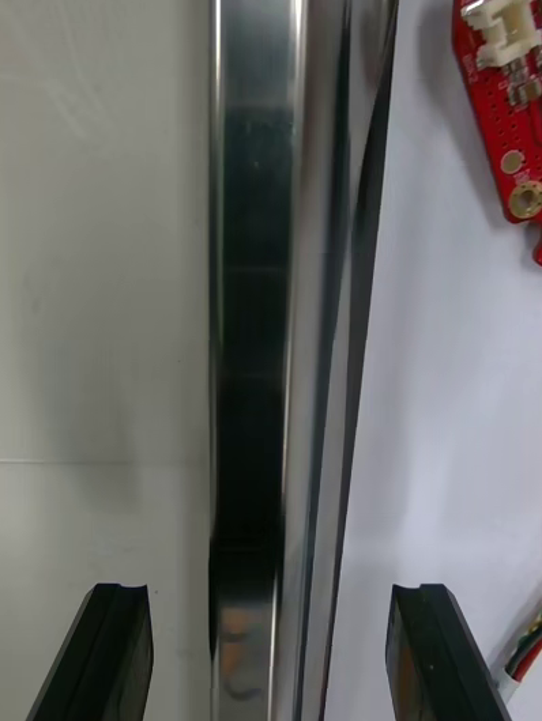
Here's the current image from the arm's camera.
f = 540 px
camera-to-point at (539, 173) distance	0.083 meters.
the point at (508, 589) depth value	0.121 meters.
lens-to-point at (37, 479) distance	0.117 meters.
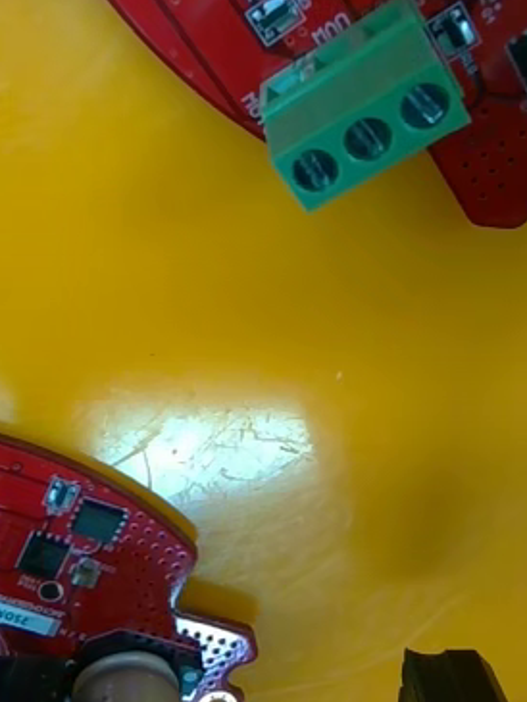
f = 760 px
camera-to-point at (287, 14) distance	0.067 meters.
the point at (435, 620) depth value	0.121 meters.
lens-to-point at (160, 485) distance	0.101 meters.
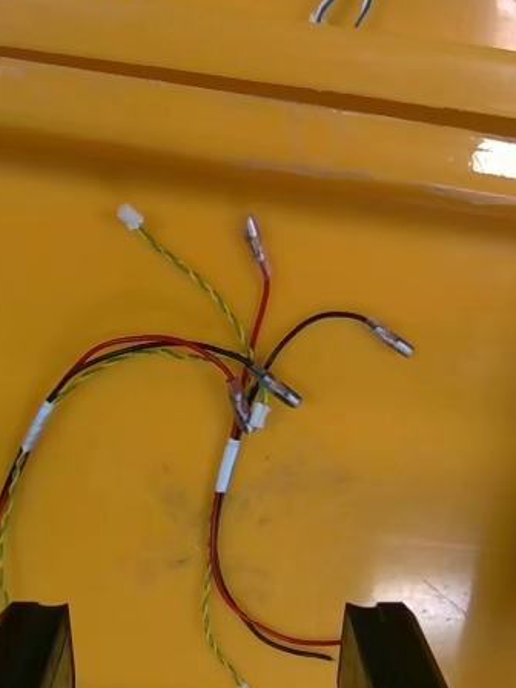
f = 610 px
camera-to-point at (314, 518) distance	0.252 meters.
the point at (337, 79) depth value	0.144 meters.
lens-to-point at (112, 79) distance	0.139 meters.
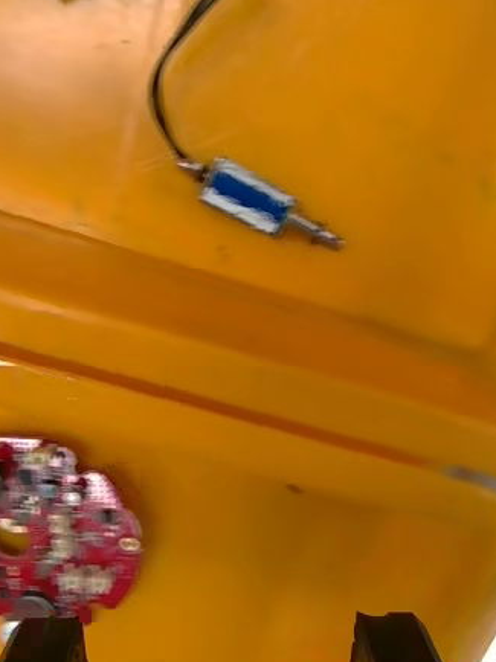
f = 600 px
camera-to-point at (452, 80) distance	0.204 meters.
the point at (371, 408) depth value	0.167 meters.
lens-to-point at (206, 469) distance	0.241 meters.
